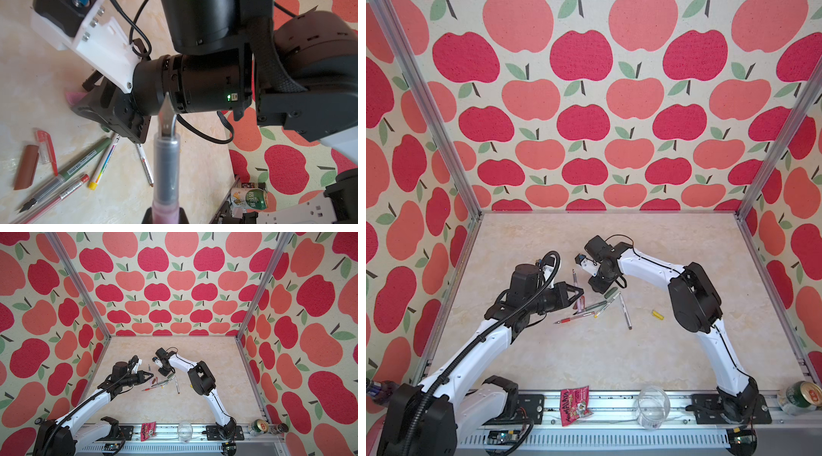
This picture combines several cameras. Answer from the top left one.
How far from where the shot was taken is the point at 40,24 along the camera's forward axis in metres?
0.116

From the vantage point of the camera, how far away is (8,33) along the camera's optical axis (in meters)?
0.171

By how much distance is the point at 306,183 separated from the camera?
65.3 cm

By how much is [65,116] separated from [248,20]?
0.220 meters

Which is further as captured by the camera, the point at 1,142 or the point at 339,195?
the point at 339,195

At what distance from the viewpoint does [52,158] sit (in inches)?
6.95

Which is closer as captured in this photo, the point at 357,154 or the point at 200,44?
the point at 200,44

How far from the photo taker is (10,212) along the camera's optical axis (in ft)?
0.461

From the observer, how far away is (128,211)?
250 mm

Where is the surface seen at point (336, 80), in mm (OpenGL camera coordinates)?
(97, 18, -113)

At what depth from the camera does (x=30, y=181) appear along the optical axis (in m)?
0.154

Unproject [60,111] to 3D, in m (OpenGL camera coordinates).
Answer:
(-0.153, 0.000, -0.198)

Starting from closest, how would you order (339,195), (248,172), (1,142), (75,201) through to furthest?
(1,142)
(75,201)
(339,195)
(248,172)

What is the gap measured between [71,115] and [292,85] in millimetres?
238

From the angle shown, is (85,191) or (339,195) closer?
(85,191)

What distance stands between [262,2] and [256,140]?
2.307 feet

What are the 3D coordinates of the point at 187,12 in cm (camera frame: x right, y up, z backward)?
(0.5, 5.9, -10.8)

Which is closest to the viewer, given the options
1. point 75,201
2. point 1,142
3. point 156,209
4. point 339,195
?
point 156,209

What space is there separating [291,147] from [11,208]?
797 mm

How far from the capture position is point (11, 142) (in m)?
0.153

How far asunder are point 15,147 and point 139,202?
7.55 inches

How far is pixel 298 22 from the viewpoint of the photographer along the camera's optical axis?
0.149 m

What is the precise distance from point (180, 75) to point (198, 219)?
39.4 cm
